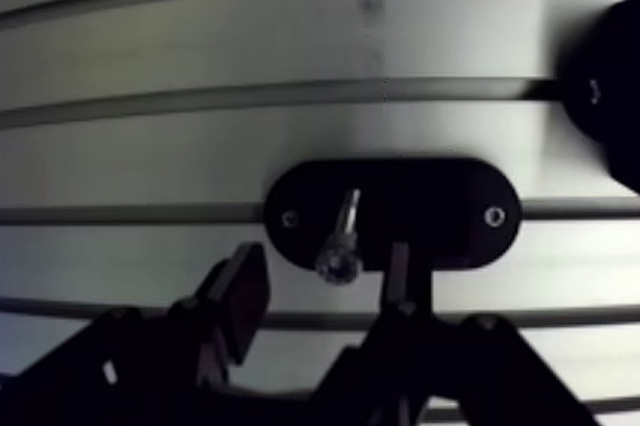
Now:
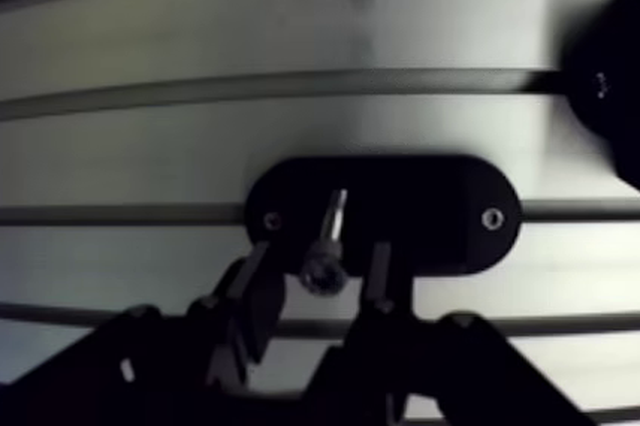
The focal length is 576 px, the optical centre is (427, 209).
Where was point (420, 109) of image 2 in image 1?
[428, 116]
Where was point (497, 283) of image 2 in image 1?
[498, 277]
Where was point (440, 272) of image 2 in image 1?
[444, 267]
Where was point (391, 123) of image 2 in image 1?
[400, 128]
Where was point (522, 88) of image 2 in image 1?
[522, 96]
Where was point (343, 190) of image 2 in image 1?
[356, 190]
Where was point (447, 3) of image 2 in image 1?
[451, 17]
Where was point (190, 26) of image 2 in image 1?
[213, 38]
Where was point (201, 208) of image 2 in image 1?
[222, 208]
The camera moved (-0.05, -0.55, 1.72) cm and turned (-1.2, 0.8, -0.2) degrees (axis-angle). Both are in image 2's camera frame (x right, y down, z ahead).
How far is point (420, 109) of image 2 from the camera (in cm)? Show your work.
Match in image 1: (428, 116)
Lens distortion: small
Without the rotation = (428, 116) rotated by (1.2, -0.8, 0.2) degrees = (420, 104)
Parallax in y = 104 - 109 = -5 px, too small to triangulate
Depth ~ 21.2 cm
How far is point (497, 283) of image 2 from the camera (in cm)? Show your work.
Match in image 1: (498, 277)
Lens distortion: small
Without the rotation = (498, 277) rotated by (1.2, -0.8, 0.2) degrees = (489, 265)
Parallax in y = 265 - 283 = -18 px
Pixels from centre = 265 - 209 = 56 px
Depth = (focal length * move down - pixels from centre * move ahead) / parallax = (576 * (-0.55) - 56 * 1.72) / (-18) = (-316.8 - 96.32) / (-18) = -413.12 / (-18) = 23.0 cm
